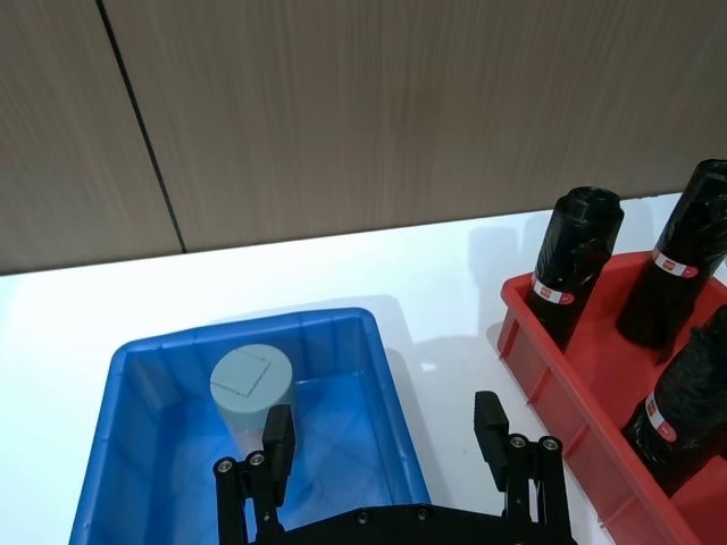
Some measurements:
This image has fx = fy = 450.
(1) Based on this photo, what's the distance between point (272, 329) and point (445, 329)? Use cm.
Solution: Roughly 17.3 centimetres.
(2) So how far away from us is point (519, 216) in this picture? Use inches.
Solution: Roughly 21.6 inches.
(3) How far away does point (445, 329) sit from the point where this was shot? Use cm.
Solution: Roughly 41.1 centimetres.
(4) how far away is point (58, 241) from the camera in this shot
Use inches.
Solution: Roughly 17.2 inches.
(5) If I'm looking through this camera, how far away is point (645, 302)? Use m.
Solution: Roughly 0.370 metres.
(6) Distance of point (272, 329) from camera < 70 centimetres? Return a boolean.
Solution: True
